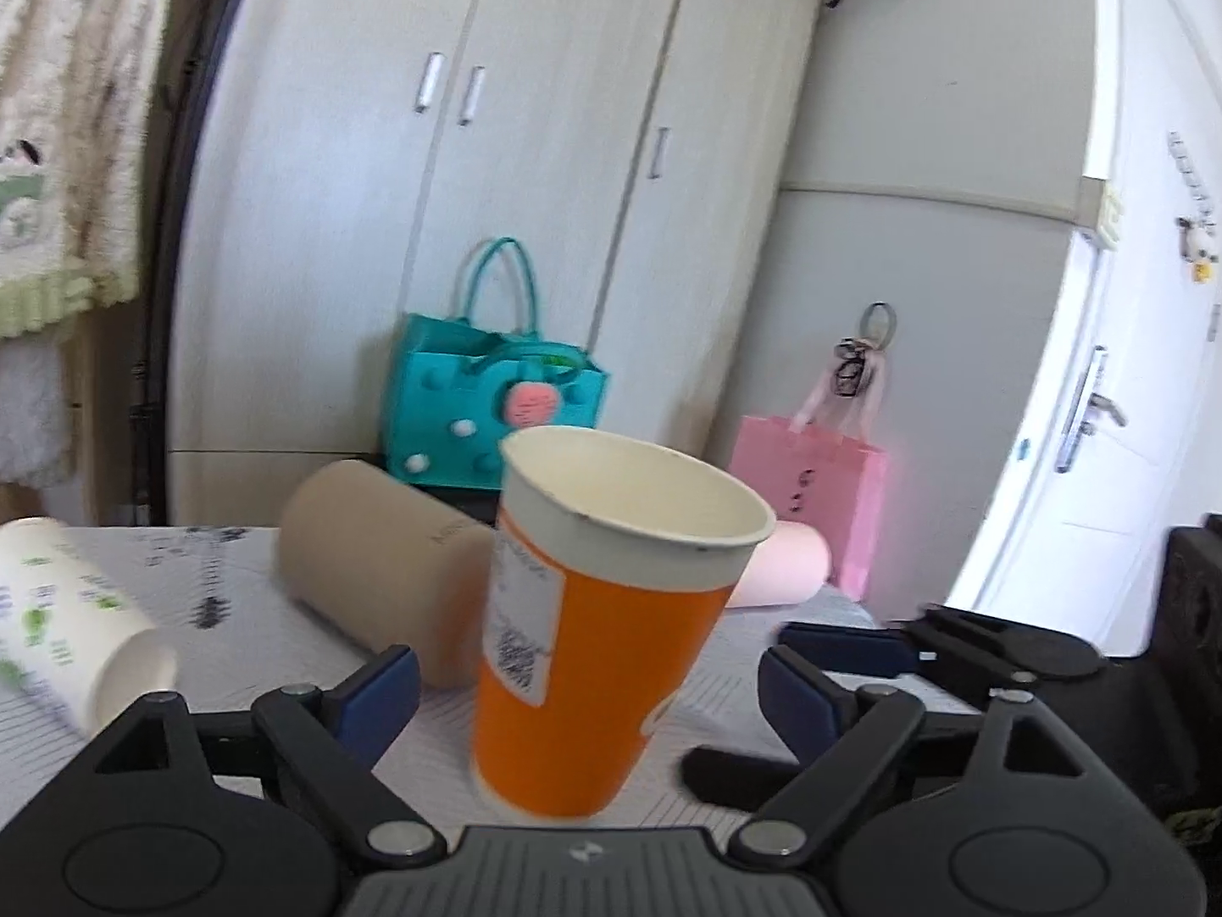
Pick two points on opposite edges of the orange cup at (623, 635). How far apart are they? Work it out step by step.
True size ~ 13.1 cm
Endpoints: (608, 802), (642, 441)
Size in pixels = sqrt((642 - 608)**2 + (802 - 441)**2) = 363 px
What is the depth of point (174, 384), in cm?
76.8
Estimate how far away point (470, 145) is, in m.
0.84
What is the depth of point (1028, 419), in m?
0.74
